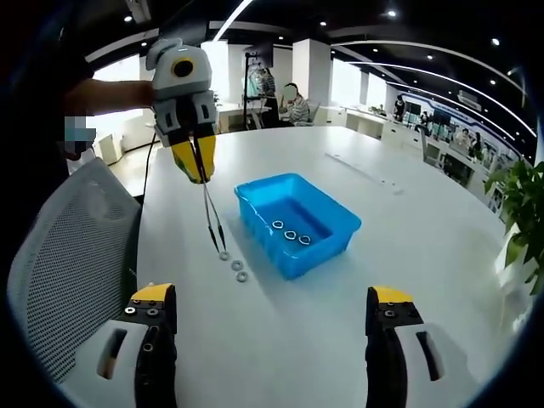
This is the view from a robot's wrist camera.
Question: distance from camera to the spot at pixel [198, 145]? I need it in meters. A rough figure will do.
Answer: 0.17 meters

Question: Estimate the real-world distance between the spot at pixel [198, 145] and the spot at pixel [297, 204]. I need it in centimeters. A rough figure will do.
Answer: 21 centimeters

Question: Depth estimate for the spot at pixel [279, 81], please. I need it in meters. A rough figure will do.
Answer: 3.67 meters

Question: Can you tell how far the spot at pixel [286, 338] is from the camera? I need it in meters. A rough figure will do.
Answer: 0.15 meters

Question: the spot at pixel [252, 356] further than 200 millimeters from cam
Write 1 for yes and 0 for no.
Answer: 0

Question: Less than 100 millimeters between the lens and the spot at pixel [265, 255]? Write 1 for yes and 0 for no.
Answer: 0

